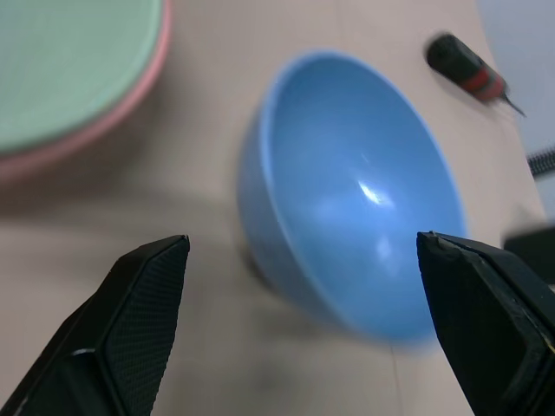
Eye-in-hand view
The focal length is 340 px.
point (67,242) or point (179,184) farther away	point (179,184)
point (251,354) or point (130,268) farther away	point (251,354)
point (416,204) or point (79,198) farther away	point (416,204)
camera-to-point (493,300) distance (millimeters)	64
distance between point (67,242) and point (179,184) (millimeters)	56
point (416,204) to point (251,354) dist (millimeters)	146
